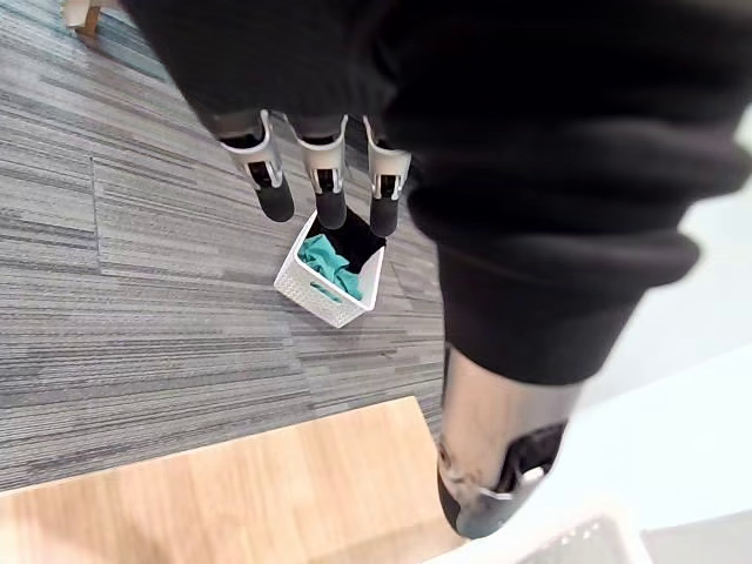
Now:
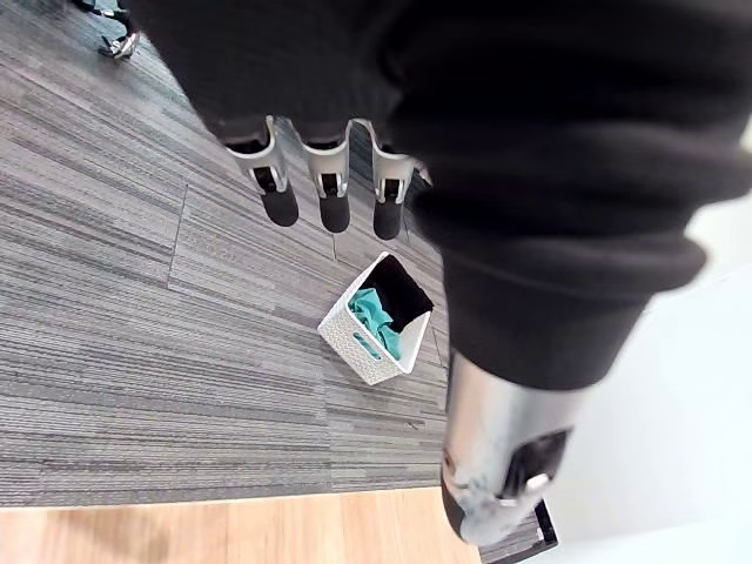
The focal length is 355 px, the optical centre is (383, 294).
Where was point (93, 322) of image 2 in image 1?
[33, 324]
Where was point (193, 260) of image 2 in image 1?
[121, 239]
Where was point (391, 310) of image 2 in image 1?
[346, 253]
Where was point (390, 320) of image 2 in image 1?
[346, 262]
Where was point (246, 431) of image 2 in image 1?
[224, 394]
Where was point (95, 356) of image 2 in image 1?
[46, 356]
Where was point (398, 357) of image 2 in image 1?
[360, 297]
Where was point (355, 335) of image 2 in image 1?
[312, 284]
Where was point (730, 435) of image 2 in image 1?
[661, 306]
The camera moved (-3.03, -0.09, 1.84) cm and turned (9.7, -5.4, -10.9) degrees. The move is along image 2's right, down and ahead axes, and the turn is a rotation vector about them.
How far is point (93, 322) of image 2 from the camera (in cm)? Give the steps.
Same point in image 1: (33, 324)
Lens distortion: small
Without the rotation = (33, 324) rotated by (-9.7, 5.4, 10.9) degrees = (85, 321)
Parallax in x = 85 - 93 = -8 px, too small to triangulate
Depth by eye ≈ 55.7 cm
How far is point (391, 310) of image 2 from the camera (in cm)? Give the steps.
Same point in image 1: (346, 253)
Lens distortion: small
Without the rotation = (346, 253) rotated by (-9.7, 5.4, 10.9) degrees = (382, 310)
Parallax in x = 382 - 391 = -9 px, too small to triangulate
Depth by eye ≈ 114.6 cm
